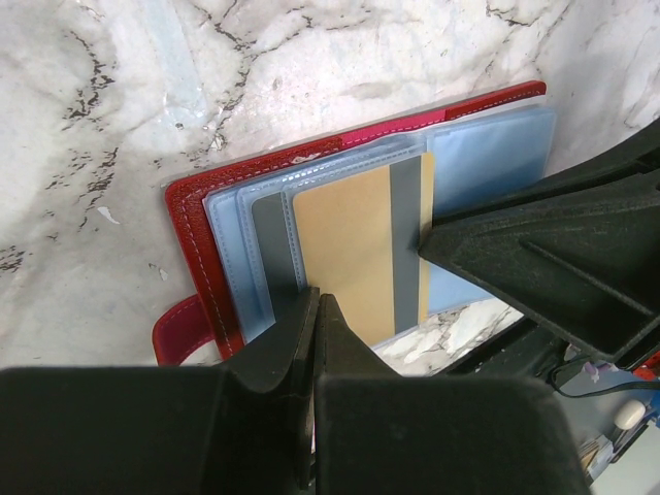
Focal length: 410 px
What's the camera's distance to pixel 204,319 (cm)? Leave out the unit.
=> 13.7
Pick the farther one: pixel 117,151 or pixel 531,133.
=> pixel 531,133
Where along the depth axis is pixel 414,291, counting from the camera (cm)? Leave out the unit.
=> 17.6
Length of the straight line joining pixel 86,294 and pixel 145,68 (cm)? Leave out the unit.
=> 6.6
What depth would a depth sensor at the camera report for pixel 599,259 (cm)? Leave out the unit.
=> 14.2
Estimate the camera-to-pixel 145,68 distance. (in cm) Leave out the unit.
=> 9.8
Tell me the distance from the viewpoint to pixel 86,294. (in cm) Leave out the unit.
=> 11.7
